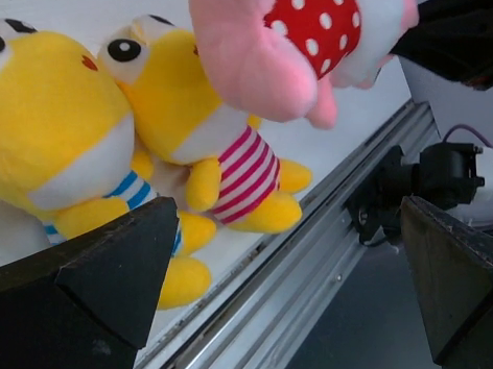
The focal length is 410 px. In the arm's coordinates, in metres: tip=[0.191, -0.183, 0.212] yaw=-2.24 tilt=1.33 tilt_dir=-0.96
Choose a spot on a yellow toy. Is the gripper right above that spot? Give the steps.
Yellow toy: at (51, 120)
Spot straight below the gripper: (63, 240)
Offset right in the image ≈ -0.047 m
Offset up in the image ≈ 0.050 m
Image right, in the arm's axes = (cos(yaw), sin(yaw)) = (cos(-2.24), sin(-2.24)) = (-0.620, -0.784)
Image up, in the arm's axes = (-sin(yaw), cos(yaw)) = (0.784, -0.620)
Move = offset right × image right + offset up × image up = -0.047 × (-0.620, -0.784) + 0.050 × (0.784, -0.620) = (0.068, 0.006) m
New position = tip + move = (0.191, -0.183) + (0.068, 0.006) = (0.259, -0.177) m
Distance to move = √(0.068² + 0.006²) = 0.068 m
Lined up (within 0.02 m)? 0.068 ≥ 0.02, so no
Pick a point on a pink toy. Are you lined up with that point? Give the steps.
Pink toy: at (295, 23)
Spot straight below the gripper: (63, 240)
Offset right in the image ≈ 0.016 m
Offset up in the image ≈ 0.089 m
Image right, in the arm's axes = (cos(yaw), sin(yaw)) = (cos(-2.24), sin(-2.24)) = (-0.620, -0.784)
Image up, in the arm's axes = (-sin(yaw), cos(yaw)) = (0.784, -0.620)
Move = offset right × image right + offset up × image up = 0.016 × (-0.620, -0.784) + 0.089 × (0.784, -0.620) = (0.060, -0.068) m
New position = tip + move = (0.191, -0.183) + (0.060, -0.068) = (0.251, -0.251) m
Distance to move = √(0.060² + (-0.068)²) = 0.091 m
Lined up (within 0.02 m)? 0.091 ≥ 0.02, so no
